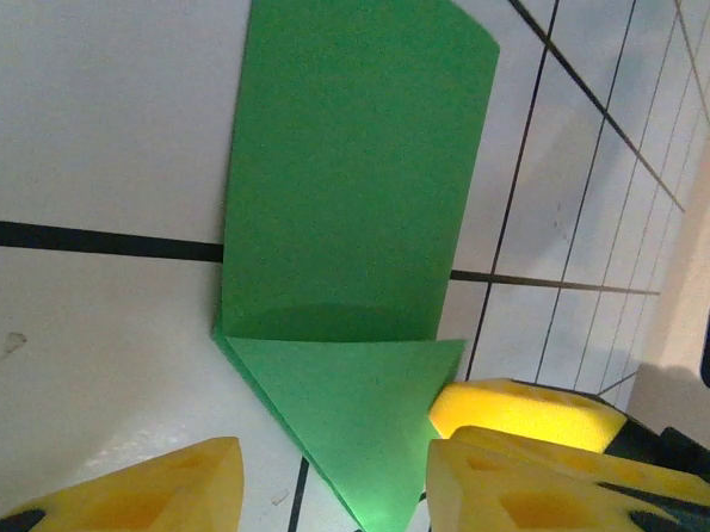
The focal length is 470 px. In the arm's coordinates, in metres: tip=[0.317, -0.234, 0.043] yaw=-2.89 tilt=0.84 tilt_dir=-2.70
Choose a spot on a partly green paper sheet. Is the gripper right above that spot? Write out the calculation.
Partly green paper sheet: at (364, 96)
Where the gripper would land: (230, 399)
Offset right in the picture ≈ 0.047 m
Offset up in the picture ≈ 0.071 m
Picture right, in the arm's axes = (cos(yaw), sin(yaw)) = (cos(-2.89), sin(-2.89)) = (-0.969, -0.249)
Picture up, in the arm's axes = (-sin(yaw), cos(yaw)) = (0.249, -0.969)
Move = offset right * picture right + offset up * picture up = 0.047 * (-0.969, -0.249) + 0.071 * (0.249, -0.969) = (-0.028, -0.081) m
New position = tip + move = (0.317, -0.234) + (-0.028, -0.081) = (0.289, -0.315) m
Length of the move = sqrt((-0.028)^2 + (-0.081)^2) = 0.086 m
Lined up (within 0.02 m)? 0.086 >= 0.02, so no
